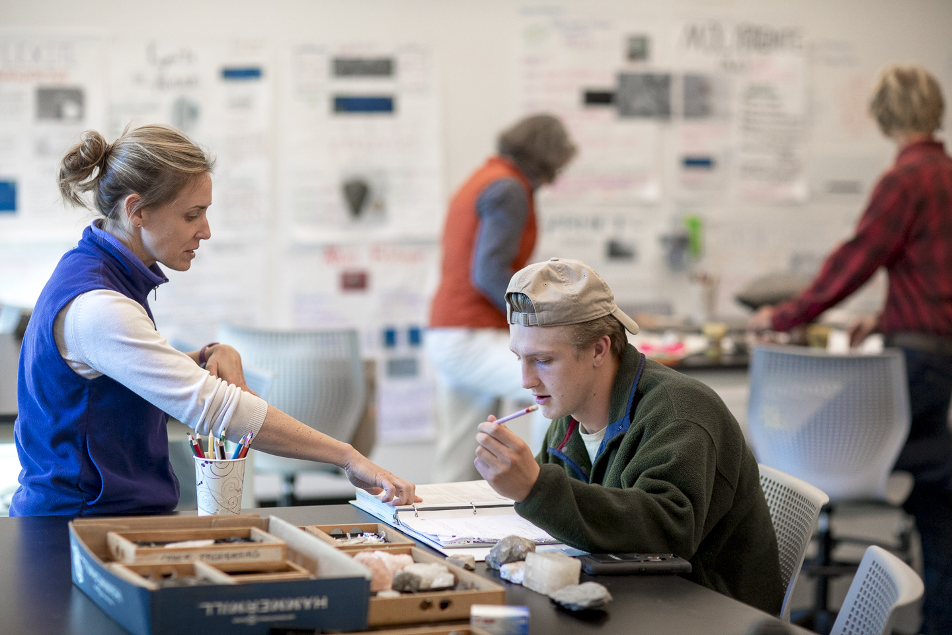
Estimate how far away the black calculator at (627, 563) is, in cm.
359.2
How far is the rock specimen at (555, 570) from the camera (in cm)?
349.6
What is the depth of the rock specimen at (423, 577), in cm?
340.9
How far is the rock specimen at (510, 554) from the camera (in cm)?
358.3
